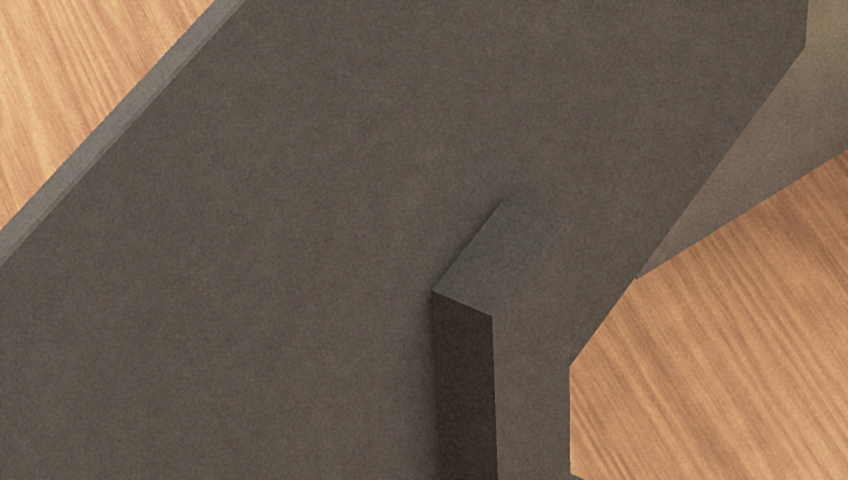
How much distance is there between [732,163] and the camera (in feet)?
4.737

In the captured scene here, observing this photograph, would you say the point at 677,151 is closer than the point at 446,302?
No

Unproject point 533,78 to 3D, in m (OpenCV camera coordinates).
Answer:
(0.040, -0.058, 1.092)

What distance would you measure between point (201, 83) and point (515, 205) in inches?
10.09

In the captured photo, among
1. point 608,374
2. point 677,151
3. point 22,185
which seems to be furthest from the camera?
point 22,185

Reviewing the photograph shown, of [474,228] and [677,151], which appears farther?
[677,151]

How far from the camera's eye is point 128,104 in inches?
33.30

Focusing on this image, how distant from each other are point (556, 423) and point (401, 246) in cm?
15.9

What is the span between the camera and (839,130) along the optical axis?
4.885 feet

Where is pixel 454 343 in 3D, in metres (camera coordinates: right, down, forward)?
(0.011, 0.037, 1.092)

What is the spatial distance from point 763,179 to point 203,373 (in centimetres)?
58.3

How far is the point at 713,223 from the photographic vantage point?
4.808ft

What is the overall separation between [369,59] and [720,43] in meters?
0.330

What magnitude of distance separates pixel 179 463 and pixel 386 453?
0.164m

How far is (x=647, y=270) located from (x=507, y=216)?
36.1cm

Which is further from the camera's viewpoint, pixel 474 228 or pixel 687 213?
pixel 687 213

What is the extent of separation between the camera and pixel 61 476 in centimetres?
88.3

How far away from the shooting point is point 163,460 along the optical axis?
939mm

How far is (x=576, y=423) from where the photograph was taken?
139.3cm

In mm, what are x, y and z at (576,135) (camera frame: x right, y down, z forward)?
(58, -40, 1152)

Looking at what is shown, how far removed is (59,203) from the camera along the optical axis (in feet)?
2.699

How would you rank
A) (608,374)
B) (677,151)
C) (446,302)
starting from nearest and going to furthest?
1. (446,302)
2. (677,151)
3. (608,374)

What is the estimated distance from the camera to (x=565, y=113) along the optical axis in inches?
44.62
